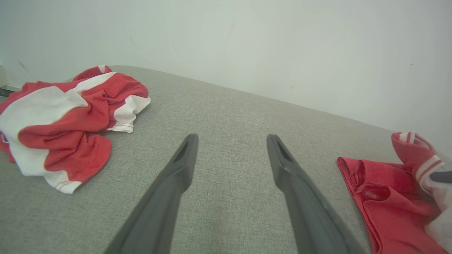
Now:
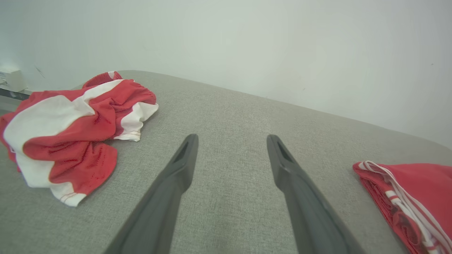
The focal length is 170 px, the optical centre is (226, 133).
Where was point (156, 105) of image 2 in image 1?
[148, 98]
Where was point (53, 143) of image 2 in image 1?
[48, 131]
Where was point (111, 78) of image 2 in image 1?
[101, 72]
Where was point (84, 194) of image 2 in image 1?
[79, 182]
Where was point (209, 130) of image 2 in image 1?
[201, 123]
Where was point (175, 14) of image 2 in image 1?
[166, 10]
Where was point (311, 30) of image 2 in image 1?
[299, 30]
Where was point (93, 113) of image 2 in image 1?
[86, 104]
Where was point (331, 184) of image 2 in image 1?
[315, 172]
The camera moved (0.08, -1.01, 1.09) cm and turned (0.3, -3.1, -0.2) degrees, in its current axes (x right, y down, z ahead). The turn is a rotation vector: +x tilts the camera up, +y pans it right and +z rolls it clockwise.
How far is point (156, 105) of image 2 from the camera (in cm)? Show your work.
Same point in image 1: (148, 98)
Lens distortion: small
Without the rotation = (148, 98) rotated by (-0.3, 3.1, 0.2) degrees = (159, 99)
Disparity in y = 99 - 105 = -6 px, too small to triangulate
Estimated depth ≈ 26.8 cm
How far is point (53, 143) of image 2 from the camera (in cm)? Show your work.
Same point in image 1: (48, 131)
Lens distortion: too large to triangulate
Estimated depth ≈ 14.8 cm
